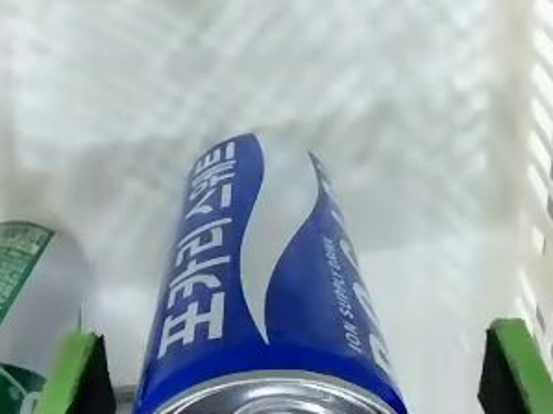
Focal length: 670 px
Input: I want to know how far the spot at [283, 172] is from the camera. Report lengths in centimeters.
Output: That's 18.1 centimeters.
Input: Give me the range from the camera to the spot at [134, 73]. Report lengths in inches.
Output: Close to 8.3 inches.
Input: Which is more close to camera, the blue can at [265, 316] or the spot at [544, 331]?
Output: The blue can at [265, 316] is nearer.
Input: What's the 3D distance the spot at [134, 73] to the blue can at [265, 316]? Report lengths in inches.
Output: About 4.8 inches apart.
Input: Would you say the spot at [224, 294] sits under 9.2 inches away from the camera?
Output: yes
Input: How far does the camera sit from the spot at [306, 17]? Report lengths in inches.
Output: Depth: 8.1 inches.
